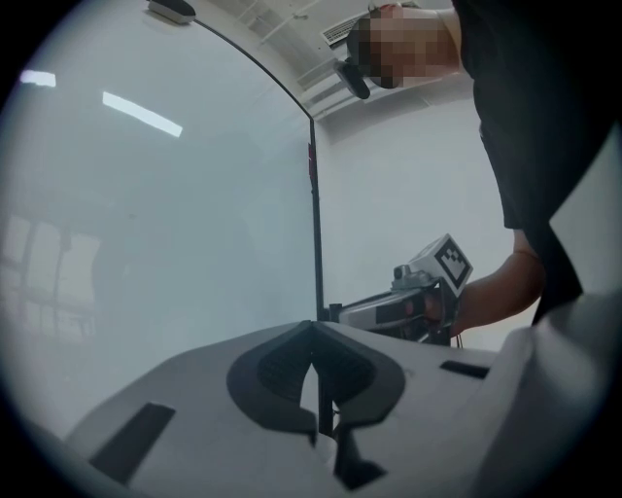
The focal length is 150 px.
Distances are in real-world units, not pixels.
distance from the point at (296,216) to the point at (333,285) is roughly 30.9 inches
Between the point at (343,367) and the point at (296,216), the one that lies farther from the camera is the point at (296,216).
The distance from the camera to the point at (430,276) is 6.3 inches.
The z-distance from the camera to the point at (411,245) is 31.5 inches.
In the depth comparison of the point at (290,303) and the point at (188,171), the closer one is the point at (188,171).
